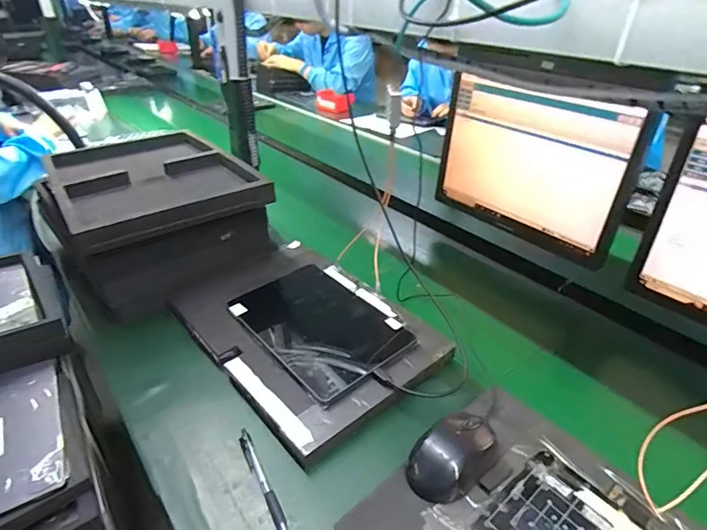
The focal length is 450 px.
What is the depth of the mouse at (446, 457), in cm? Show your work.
Edges: (415, 494), (487, 422)
Actual span ≈ 10.8 cm
Apparent span = √((487 - 415)² + (494 - 422)²) = 102 px
Distance from the camera = focal length · actual span / apparent span = 450 · 10.8 / 102 = 47.6 cm
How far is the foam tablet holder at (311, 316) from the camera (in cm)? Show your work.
Edges: (219, 273), (353, 433)
Actual span ≈ 31.6 cm
Apparent span = √((353 - 219)² + (433 - 273)²) = 209 px
Distance from the camera = focal length · actual span / apparent span = 450 · 31.6 / 209 = 68.0 cm
